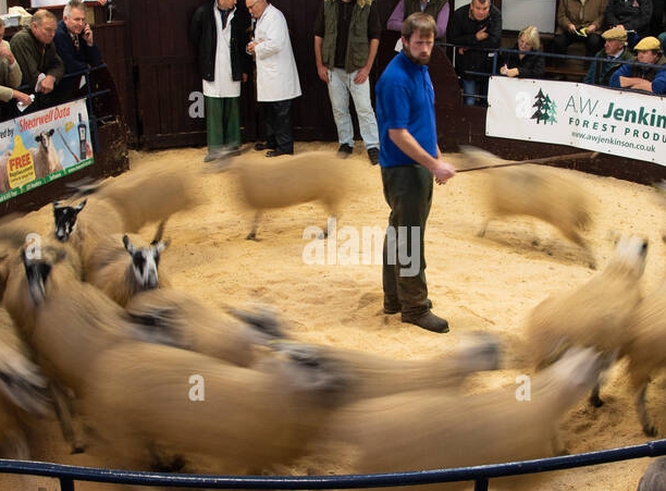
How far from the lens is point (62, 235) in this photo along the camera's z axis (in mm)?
6948

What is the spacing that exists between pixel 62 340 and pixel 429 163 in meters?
2.54

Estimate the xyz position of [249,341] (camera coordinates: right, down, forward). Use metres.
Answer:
(-0.42, 0.48, 5.13)

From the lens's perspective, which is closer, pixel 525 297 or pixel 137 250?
pixel 137 250

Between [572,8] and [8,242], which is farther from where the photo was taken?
[572,8]

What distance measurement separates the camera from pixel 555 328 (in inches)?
221

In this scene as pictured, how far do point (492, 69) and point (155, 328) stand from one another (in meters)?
7.64

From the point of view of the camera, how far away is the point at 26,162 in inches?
372

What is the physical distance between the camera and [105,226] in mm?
7562

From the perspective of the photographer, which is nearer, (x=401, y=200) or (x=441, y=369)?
(x=441, y=369)

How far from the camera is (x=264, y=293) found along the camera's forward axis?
24.7ft

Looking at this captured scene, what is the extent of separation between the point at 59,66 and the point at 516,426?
269 inches

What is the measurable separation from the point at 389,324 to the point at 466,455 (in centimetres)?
267

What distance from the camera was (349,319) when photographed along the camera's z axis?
23.1ft

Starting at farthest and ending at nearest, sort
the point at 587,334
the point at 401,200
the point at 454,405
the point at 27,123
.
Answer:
the point at 27,123, the point at 401,200, the point at 587,334, the point at 454,405

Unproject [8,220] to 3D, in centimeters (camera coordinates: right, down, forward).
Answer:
(-235, -18, 751)

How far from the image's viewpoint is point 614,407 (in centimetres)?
580

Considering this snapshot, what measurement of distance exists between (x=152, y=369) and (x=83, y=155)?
20.3 feet

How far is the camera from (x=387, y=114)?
21.9 feet

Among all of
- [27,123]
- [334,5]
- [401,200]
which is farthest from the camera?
[334,5]

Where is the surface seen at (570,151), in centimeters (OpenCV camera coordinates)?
(261, -102, 1126)

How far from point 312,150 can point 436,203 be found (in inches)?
90.9

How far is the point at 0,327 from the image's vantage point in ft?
17.5
